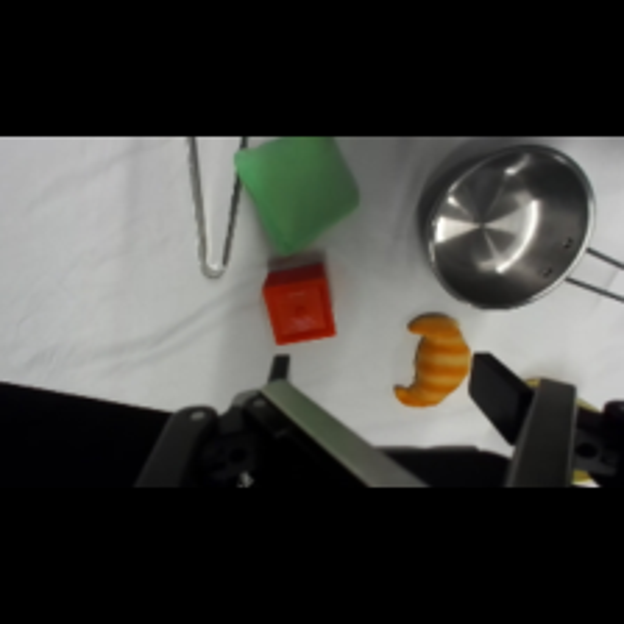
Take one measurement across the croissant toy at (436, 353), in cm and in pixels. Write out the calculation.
True size ≈ 9.9 cm
Endpoints: (426, 404), (445, 317)
Apparent size = √((445 - 426)² + (404 - 317)²) = 89 px
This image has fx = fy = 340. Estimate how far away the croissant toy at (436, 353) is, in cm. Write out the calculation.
Distance = focal length · true size / apparent size = 340 · 9.9 / 89 = 37.8 cm
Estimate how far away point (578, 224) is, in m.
0.281
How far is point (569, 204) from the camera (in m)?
0.281
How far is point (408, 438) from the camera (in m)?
0.412
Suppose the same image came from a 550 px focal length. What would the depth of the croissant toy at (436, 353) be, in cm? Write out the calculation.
Distance = focal length · true size / apparent size = 550 · 9.9 / 89 = 61.2 cm
